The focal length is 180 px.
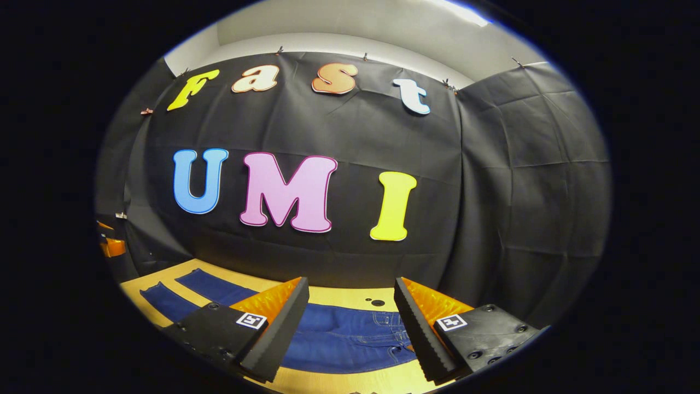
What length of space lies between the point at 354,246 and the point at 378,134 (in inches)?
29.80

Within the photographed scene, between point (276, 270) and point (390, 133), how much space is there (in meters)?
1.139

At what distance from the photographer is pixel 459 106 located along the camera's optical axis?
1.422 m

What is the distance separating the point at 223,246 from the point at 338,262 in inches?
25.53

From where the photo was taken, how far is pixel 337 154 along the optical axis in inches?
36.07

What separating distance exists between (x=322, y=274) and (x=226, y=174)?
795 millimetres

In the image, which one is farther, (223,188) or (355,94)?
(355,94)

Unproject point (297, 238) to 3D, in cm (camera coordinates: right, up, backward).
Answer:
(-27.2, -21.1, -83.7)

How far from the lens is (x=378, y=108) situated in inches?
40.83

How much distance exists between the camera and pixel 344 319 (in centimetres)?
53.2

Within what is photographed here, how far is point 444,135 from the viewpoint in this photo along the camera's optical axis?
1.239 meters

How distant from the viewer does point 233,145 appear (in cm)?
76.3

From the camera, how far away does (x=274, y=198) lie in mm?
807

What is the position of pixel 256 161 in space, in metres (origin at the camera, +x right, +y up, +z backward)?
(-0.488, 0.234, -0.787)

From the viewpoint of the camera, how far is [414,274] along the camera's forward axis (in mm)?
1001
